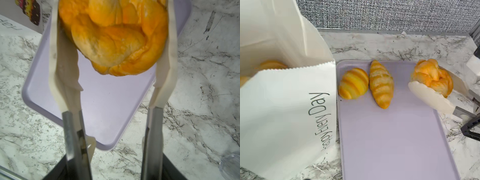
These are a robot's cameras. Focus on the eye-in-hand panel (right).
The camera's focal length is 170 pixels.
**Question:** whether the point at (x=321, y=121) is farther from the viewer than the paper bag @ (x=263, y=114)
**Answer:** Yes

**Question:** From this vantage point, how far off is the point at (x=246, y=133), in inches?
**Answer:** 6.7 in

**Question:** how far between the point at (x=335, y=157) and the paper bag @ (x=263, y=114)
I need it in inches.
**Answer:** 9.5 in

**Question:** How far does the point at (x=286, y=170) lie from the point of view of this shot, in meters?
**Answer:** 0.299 m

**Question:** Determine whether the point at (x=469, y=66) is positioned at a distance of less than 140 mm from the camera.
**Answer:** No

